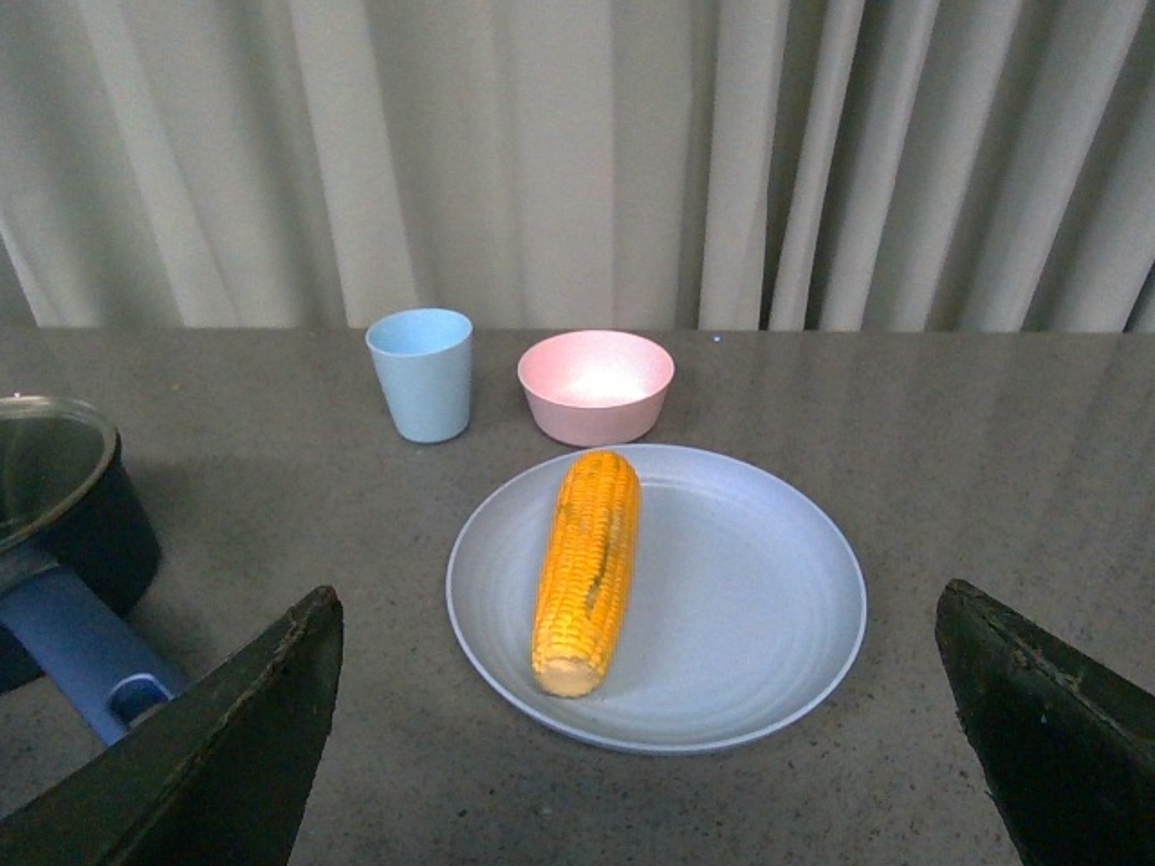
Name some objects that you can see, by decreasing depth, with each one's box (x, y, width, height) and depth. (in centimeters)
white curtain: [0, 0, 1155, 332], 63.0 cm
pink bowl: [518, 330, 157, 117], 60.9 cm
light blue cup: [365, 309, 108, 135], 50.1 cm
white plate: [446, 444, 420, 310], 40.3 cm
black pot: [0, 397, 186, 345], 37.1 cm
yellow corn cob: [531, 451, 110, 245], 37.1 cm

